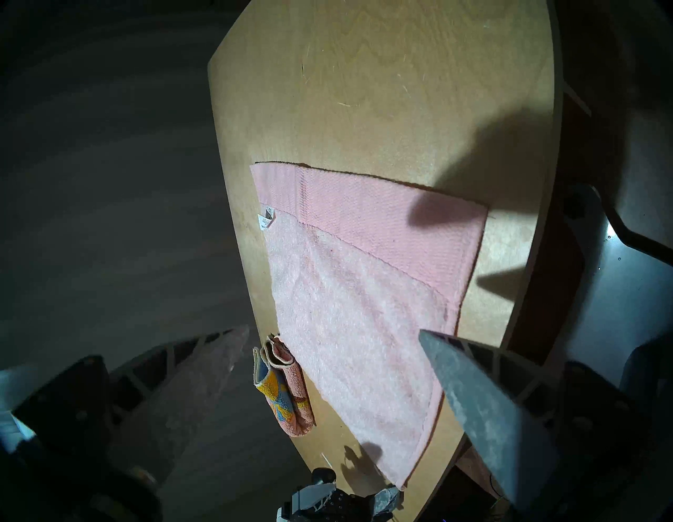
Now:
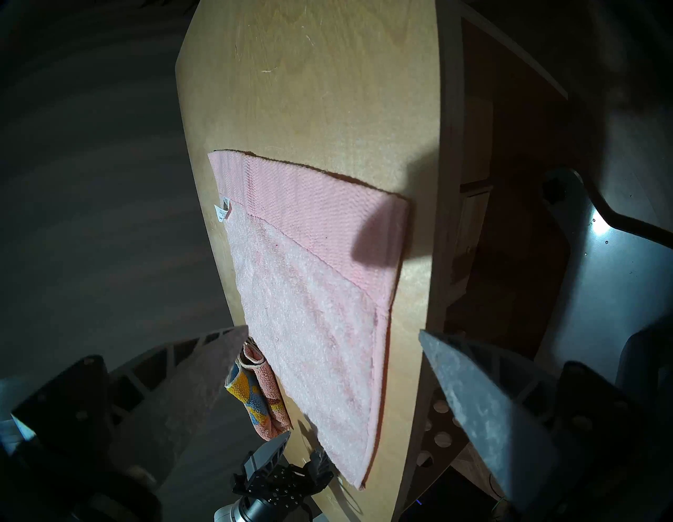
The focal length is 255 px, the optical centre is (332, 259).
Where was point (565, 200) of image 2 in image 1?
[583, 215]
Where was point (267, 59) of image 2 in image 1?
[346, 92]
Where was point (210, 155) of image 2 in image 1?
[253, 166]
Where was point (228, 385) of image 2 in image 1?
[258, 384]
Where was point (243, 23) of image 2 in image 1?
[315, 45]
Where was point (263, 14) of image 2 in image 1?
[344, 44]
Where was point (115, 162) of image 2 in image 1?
[135, 154]
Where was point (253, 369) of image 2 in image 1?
[282, 368]
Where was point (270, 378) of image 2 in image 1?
[298, 378]
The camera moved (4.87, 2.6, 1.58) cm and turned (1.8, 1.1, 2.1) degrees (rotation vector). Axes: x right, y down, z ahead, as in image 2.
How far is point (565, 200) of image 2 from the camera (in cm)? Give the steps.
Match in image 1: (583, 215)
Lens distortion: too large to triangulate
Estimated depth ≈ 49.9 cm
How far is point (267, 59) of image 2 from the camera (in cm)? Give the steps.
Match in image 1: (346, 92)
Lens distortion: too large to triangulate
Estimated depth ≈ 16.4 cm
